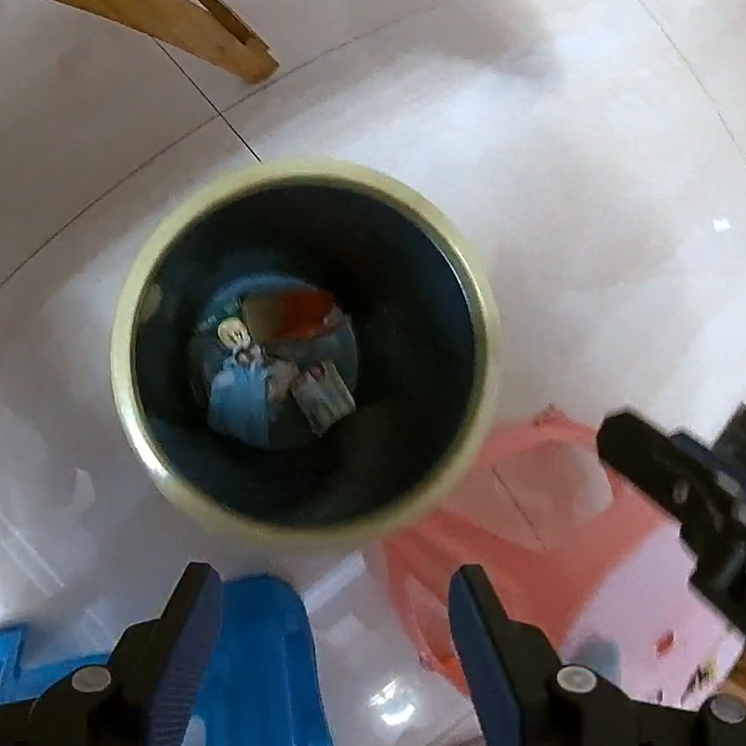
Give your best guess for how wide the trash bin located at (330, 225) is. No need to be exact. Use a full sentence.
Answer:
Edge to edge, the trash bin located at (330, 225) spans 251 millimeters.
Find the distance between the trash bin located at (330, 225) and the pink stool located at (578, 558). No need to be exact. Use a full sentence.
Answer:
In the real scene, the trash bin located at (330, 225) and the pink stool located at (578, 558) are separated by 313 millimeters, point to point.
